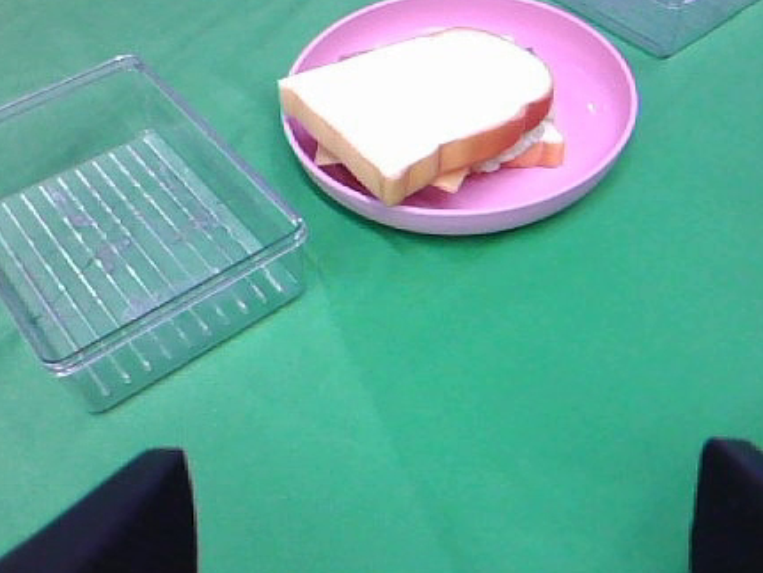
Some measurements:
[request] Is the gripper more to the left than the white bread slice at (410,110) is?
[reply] No
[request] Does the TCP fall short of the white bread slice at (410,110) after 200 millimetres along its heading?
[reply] Yes
